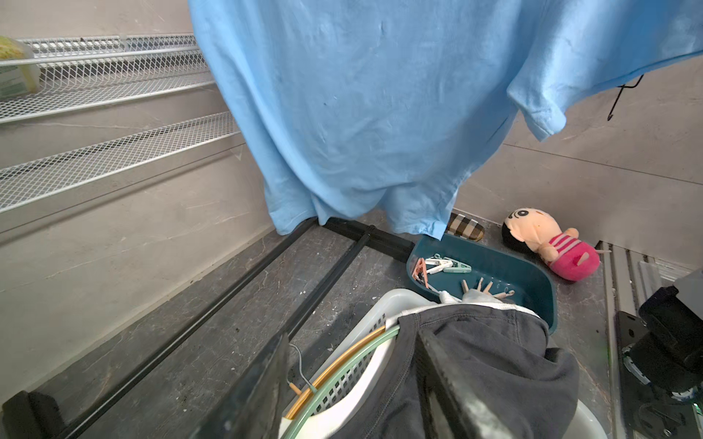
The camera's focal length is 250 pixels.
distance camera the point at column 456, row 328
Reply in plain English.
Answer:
Somewhere near 0.298 m.
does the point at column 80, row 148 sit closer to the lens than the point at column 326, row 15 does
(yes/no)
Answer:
no
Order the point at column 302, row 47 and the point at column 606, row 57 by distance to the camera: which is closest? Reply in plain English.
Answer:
Should be the point at column 606, row 57.
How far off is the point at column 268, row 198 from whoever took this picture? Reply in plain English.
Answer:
The camera is 0.472 m from the point at column 268, row 198.
